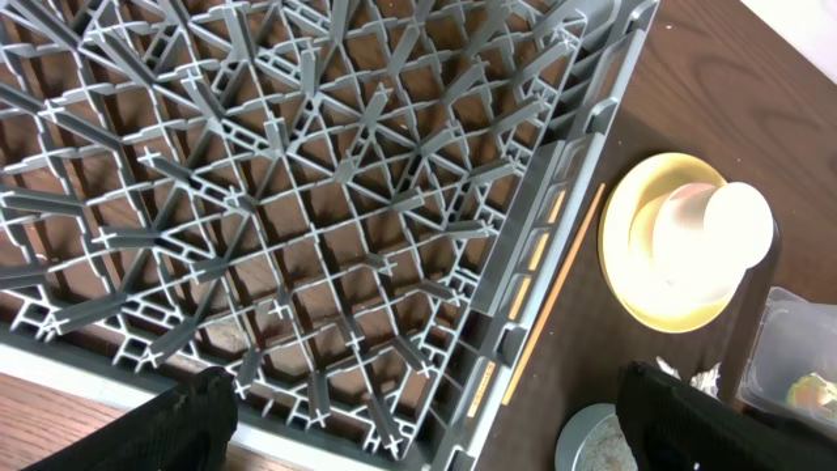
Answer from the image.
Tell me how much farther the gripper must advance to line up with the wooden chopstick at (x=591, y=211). Around 32 centimeters to go.
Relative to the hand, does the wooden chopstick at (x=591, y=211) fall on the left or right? My answer: right.
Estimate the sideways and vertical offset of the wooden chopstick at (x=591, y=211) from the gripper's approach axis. The gripper should go 17 centimeters right and 9 centimeters down.
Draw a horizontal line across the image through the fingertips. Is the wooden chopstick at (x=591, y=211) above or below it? In the image, the wooden chopstick at (x=591, y=211) is above the fingertips.
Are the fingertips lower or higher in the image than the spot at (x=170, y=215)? In the image, the fingertips appear lower than the spot at (x=170, y=215).
